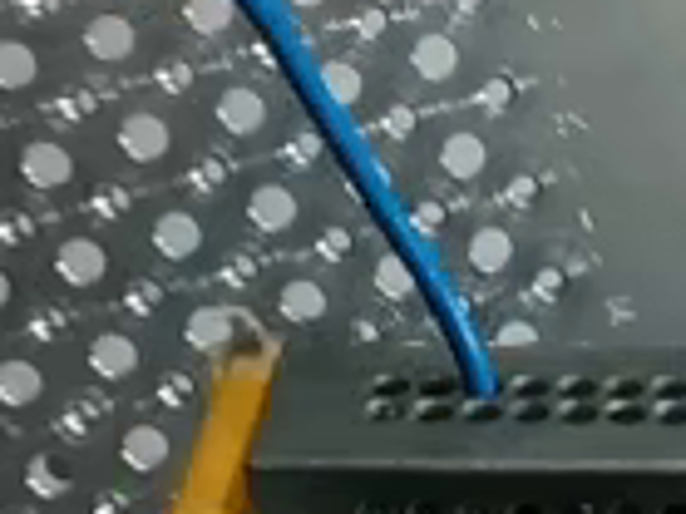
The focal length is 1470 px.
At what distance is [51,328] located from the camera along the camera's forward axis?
0.31 meters

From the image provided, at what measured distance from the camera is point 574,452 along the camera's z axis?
4.48 inches

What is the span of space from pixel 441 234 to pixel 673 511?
0.18 m

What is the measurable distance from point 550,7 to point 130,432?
0.395 feet

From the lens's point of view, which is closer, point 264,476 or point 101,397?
point 264,476

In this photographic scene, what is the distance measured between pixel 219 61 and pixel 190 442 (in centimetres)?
7.7

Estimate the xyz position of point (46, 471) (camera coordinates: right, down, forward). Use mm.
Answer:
(-60, 44, 310)

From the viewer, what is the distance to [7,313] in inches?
12.03

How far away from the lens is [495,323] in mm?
300

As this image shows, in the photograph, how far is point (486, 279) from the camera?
0.30 metres

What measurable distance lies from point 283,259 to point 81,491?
6.4cm

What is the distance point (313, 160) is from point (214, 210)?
22 millimetres

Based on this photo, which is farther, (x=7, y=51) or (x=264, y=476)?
(x=7, y=51)

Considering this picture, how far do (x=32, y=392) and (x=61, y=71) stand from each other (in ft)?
0.21

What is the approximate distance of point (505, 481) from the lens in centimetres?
11.4

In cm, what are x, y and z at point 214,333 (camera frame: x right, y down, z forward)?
(-2.6, 1.6, 30.4)

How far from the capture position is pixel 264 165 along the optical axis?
0.979 ft

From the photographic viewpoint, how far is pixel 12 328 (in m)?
0.31

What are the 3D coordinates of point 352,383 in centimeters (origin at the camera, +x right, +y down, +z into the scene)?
(0.1, 1.1, 12.5)

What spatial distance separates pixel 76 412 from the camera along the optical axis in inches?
12.13

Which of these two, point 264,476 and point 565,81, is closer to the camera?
point 264,476
